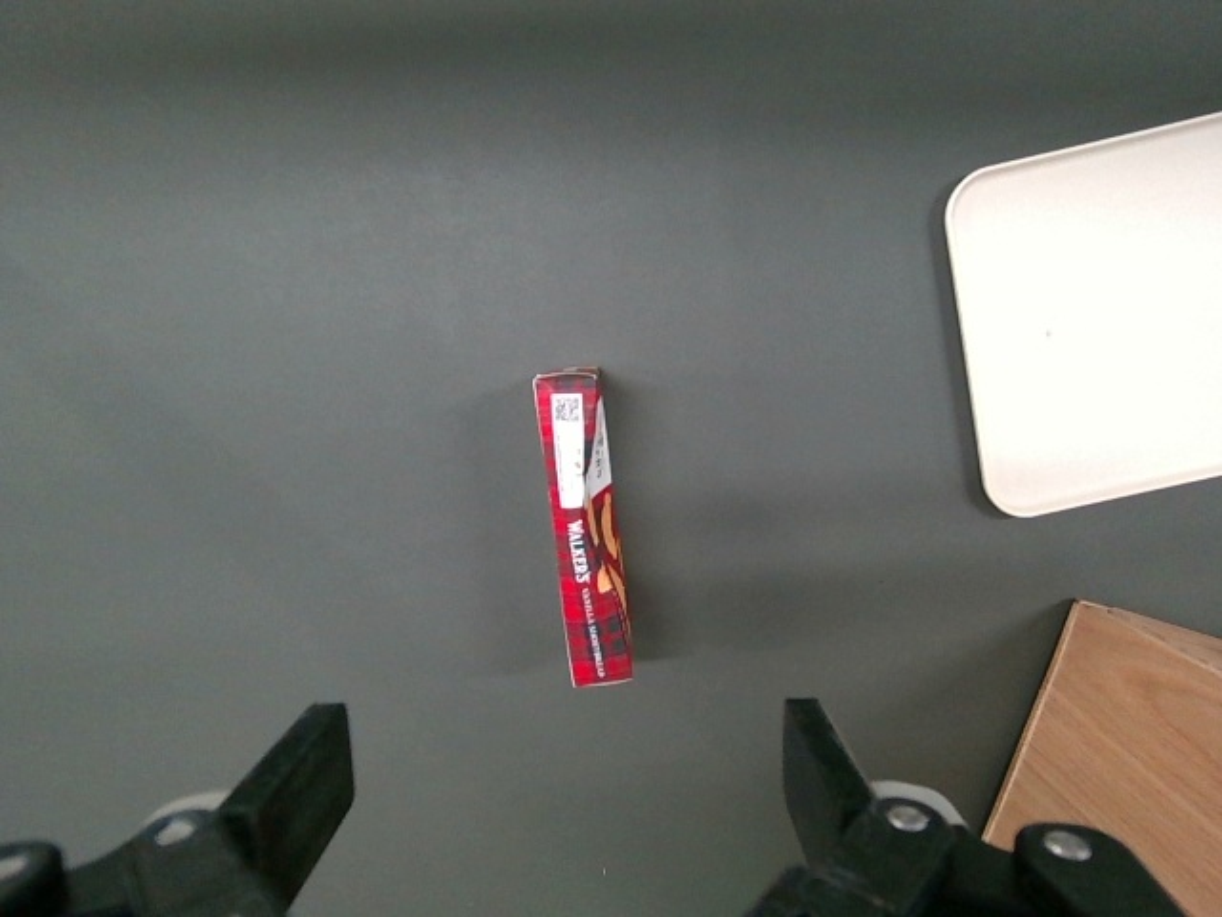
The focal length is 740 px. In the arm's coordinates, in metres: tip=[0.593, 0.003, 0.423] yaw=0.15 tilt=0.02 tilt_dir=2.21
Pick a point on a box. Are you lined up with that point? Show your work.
Box: at (589, 530)
Where the gripper would land: (600, 469)
Gap right in the picture ≈ -0.007 m
Gap up in the picture ≈ -0.034 m
Picture right, in the arm's axes = (cos(yaw), sin(yaw)) = (cos(0.15), sin(0.15)) = (0.989, 0.149)
Picture up, in the arm's axes = (-sin(yaw), cos(yaw)) = (-0.149, 0.989)
Move = gap right × picture right + gap up × picture up = -0.007 × (0.989, 0.149) + (-0.034) × (-0.149, 0.989) = (-0.002, -0.035) m
Target = tip + move = (0.593, 0.003) + (-0.002, -0.035) = (0.591, -0.032) m
Length of the move = √((-0.002)² + (-0.035)²) = 0.035 m
Lined up (within 0.02 m)? 0.035 ≥ 0.02, so no
